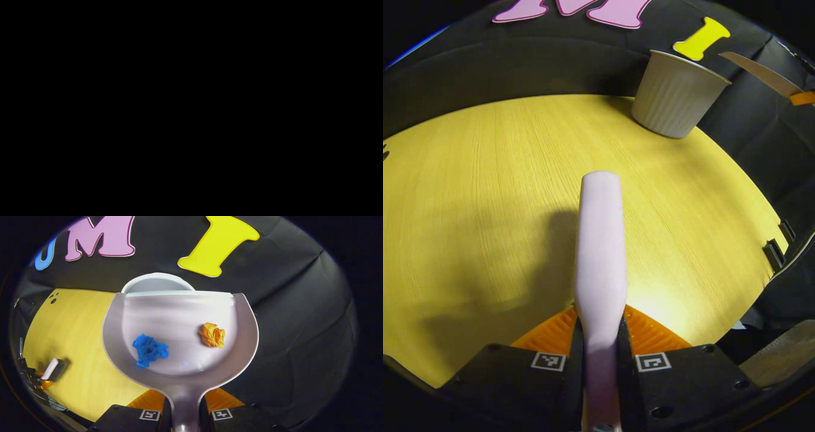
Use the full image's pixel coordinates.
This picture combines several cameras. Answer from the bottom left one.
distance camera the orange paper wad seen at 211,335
Approx. 6.4 in
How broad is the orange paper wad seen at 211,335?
Approx. 1.5 in
